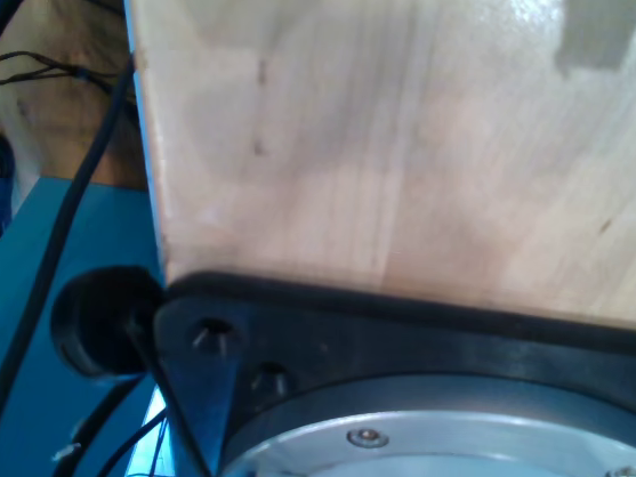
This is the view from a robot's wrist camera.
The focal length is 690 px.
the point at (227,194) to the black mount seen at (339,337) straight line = 4 centimetres.
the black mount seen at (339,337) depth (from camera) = 13 centimetres.
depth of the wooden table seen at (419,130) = 10 centimetres.
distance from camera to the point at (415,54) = 10 centimetres.
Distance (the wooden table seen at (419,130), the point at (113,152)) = 105 centimetres.
